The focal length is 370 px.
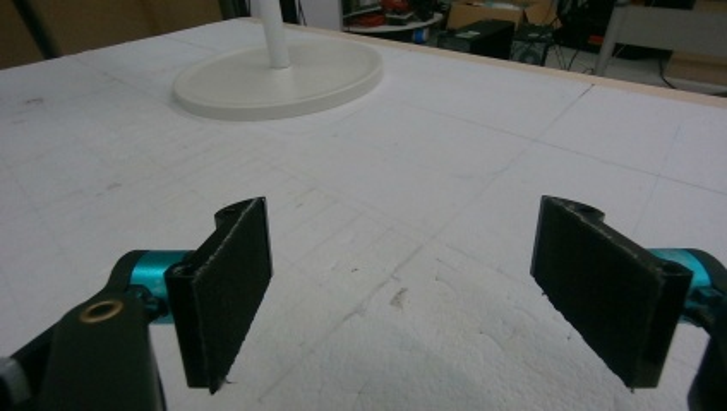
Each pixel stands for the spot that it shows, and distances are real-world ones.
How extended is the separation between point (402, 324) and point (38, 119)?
1.264ft

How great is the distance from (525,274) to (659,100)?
243 mm

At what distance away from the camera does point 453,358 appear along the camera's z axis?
13.1 cm

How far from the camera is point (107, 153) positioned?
0.905 ft

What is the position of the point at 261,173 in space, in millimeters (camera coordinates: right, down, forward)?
(-65, -20, 239)

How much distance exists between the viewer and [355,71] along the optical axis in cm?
35.5

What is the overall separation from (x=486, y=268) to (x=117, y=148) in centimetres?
27.6

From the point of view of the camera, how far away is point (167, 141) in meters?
0.286

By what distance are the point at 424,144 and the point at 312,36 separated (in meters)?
0.348

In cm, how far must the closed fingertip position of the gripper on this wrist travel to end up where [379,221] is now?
8.2

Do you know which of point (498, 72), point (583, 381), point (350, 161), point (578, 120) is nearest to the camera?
point (583, 381)

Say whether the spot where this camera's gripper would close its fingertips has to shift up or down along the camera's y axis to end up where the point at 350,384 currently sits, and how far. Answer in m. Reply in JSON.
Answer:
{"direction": "down", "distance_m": 0.054}

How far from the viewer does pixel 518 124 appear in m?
0.275

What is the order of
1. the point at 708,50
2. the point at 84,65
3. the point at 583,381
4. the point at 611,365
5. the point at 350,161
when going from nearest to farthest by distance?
the point at 611,365 < the point at 583,381 < the point at 350,161 < the point at 84,65 < the point at 708,50

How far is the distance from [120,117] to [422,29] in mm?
2256

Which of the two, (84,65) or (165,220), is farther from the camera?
(84,65)

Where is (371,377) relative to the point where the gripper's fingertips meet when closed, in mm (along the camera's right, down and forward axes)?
(-6, 53, 15)

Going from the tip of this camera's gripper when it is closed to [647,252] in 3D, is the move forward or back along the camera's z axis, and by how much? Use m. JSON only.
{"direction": "back", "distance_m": 0.041}

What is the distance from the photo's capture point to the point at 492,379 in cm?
12.4

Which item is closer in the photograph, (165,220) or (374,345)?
(374,345)

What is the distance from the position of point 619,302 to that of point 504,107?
10.08 inches

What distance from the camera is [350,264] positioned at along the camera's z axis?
0.561ft

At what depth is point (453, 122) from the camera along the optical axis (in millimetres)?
283

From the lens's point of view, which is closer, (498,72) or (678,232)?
(678,232)

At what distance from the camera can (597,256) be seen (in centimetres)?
8.0

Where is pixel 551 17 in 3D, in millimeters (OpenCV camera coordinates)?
(1018, -1013, 2000)

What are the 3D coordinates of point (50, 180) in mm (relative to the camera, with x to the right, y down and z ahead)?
(-209, -16, 247)
